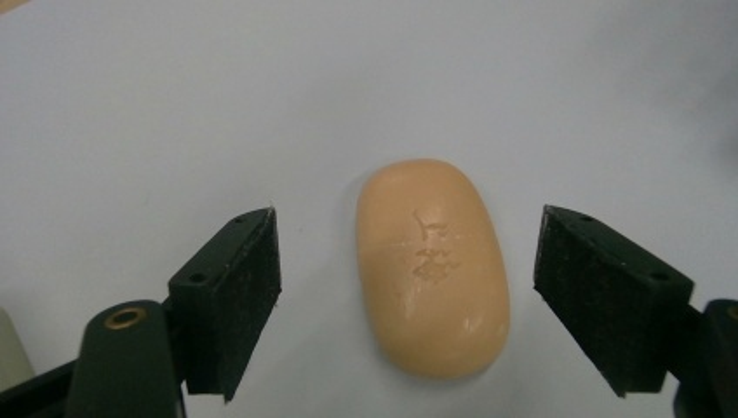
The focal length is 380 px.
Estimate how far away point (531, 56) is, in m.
0.220
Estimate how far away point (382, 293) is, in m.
0.143
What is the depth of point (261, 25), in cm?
23.8
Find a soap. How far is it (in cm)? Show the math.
Position in the image: (434, 265)
Edge pixels: (411, 161), (451, 378)
Apparent size = sqrt((451 - 411)^2 + (378 - 161)^2) = 221 px
Real size ≈ 8.9 cm
Distance = focal length * real size / apparent size = 380 * 8.9 / 221 = 15.3 cm
